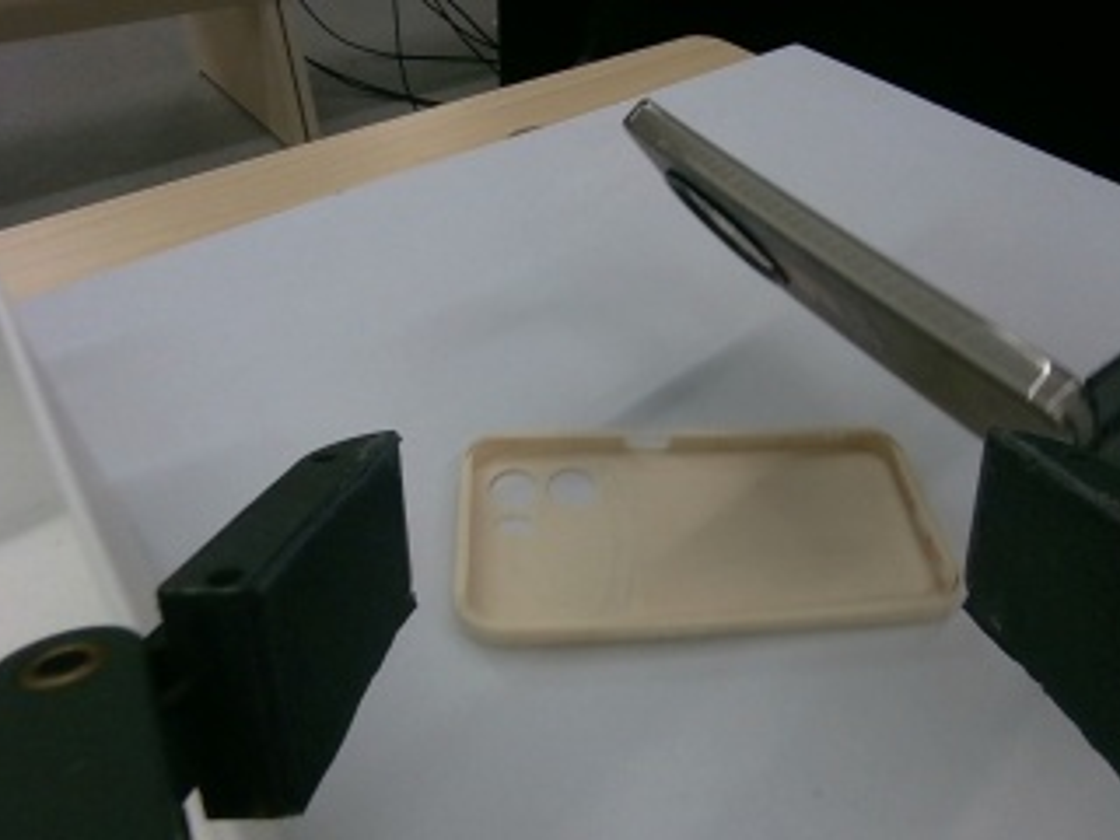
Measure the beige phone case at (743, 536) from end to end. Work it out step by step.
Physical size ≈ 16.9 cm
Opposite edges: (459, 540), (935, 534)
Size in pixels = √((935 - 459)² + (540 - 534)²) = 476 px
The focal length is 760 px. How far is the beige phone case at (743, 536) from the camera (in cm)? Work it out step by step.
Depth = focal length · physical size / size in pixels = 760 · 16.9 / 476 = 27.0 cm
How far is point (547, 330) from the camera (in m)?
0.343
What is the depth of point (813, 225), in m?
0.197
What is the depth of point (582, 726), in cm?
22.1
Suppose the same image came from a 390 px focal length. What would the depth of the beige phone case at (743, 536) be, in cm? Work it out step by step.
Depth = focal length · physical size / size in pixels = 390 · 16.9 / 476 = 13.8 cm
